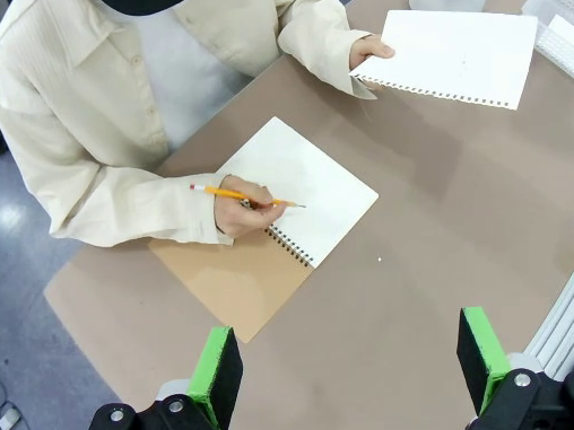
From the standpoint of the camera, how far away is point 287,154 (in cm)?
61.0

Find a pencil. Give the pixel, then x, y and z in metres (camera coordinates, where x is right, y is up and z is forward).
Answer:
(238, 195), at (-0.062, 0.024, 0.520)

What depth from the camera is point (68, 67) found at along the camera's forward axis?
1.431ft

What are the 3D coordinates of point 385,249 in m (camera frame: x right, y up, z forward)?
(0.137, -0.049, 0.554)

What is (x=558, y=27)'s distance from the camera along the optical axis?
64.7 cm

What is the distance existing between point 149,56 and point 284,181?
10.40 inches

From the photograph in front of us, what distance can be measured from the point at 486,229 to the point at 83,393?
1498 millimetres

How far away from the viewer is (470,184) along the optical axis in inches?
22.45

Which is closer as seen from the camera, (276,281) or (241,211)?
(241,211)

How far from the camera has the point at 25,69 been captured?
0.408 metres

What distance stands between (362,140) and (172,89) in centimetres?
29.8

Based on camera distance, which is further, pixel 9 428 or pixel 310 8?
pixel 9 428

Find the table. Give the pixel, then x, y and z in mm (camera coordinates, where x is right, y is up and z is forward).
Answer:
(459, 233), at (247, -27, 551)

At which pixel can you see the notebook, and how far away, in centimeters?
[302,187], 59.2 centimeters

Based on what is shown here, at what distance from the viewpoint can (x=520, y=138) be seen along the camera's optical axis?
1.919ft

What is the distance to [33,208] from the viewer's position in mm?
1596

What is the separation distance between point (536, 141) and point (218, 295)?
55.7 centimetres

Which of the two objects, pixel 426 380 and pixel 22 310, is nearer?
pixel 426 380

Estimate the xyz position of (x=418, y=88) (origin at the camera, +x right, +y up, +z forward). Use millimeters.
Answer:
(149, 144, 432)

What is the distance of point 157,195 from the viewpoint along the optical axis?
0.536 metres
